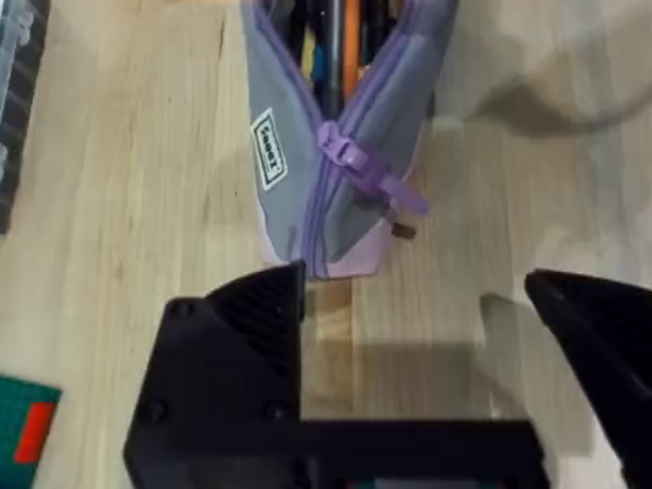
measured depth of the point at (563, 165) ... 12 inches
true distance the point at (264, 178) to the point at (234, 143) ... 3 inches
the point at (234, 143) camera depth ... 13 inches
